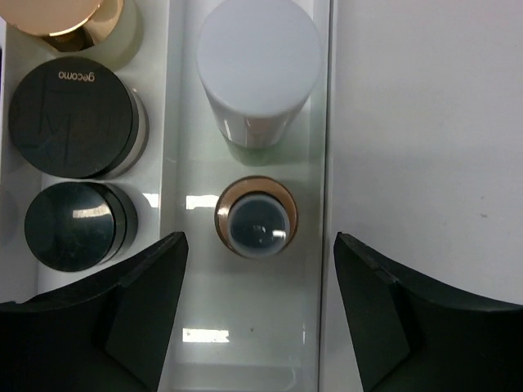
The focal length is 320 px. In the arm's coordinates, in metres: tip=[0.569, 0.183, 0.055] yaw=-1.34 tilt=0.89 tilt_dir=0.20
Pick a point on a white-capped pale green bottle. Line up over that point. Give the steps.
White-capped pale green bottle: at (260, 70)
Spot straight below the gripper: (257, 232)
Gap right in the picture: about 0.000 m
Gap up in the picture: about 0.047 m
Picture right, in the arm's axes = (cos(yaw), sin(yaw)) = (cos(-1.34), sin(-1.34)) = (0.229, -0.973)
Picture up, in the arm's axes = (-sin(yaw), cos(yaw)) = (0.973, 0.229)
Move = gap right * picture right + gap up * picture up = 0.000 * (0.229, -0.973) + 0.047 * (0.973, 0.229) = (0.046, 0.011) m
Target = tip + move = (0.569, 0.183) + (0.046, 0.011) = (0.615, 0.194) m
Distance to move = sqrt(0.046^2 + 0.011^2) = 0.047 m
Lined up before moving (within 0.02 m)? 0.047 >= 0.02, so no
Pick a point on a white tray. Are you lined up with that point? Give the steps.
White tray: at (307, 179)
Spot straight below the gripper: (257, 232)
Gap right in the picture: about 0.031 m
Gap up in the picture: about 0.031 m
Picture right, in the arm's axes = (cos(yaw), sin(yaw)) = (cos(-1.34), sin(-1.34)) = (0.229, -0.973)
Picture up, in the arm's axes = (-sin(yaw), cos(yaw)) = (0.973, 0.229)
Move = gap right * picture right + gap up * picture up = 0.031 * (0.229, -0.973) + 0.031 * (0.973, 0.229) = (0.037, -0.023) m
Target = tip + move = (0.569, 0.183) + (0.037, -0.023) = (0.606, 0.160) m
Distance to move = sqrt(0.037^2 + (-0.023)^2) = 0.044 m
Lined up (within 0.02 m)? 0.044 >= 0.02, so no
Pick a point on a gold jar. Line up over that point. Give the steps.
Gold jar: at (70, 16)
Spot straight below the gripper: (257, 232)
Gap right in the picture: about -0.085 m
Gap up in the picture: about 0.102 m
Picture right, in the arm's axes = (cos(yaw), sin(yaw)) = (cos(-1.34), sin(-1.34)) = (0.229, -0.973)
Picture up, in the arm's axes = (-sin(yaw), cos(yaw)) = (0.973, 0.229)
Move = gap right * picture right + gap up * picture up = -0.085 * (0.229, -0.973) + 0.102 * (0.973, 0.229) = (0.080, 0.106) m
Target = tip + move = (0.569, 0.183) + (0.080, 0.106) = (0.649, 0.289) m
Distance to move = sqrt(0.080^2 + 0.106^2) = 0.133 m
Lined up before moving (within 0.02 m)? 0.133 >= 0.02, so no
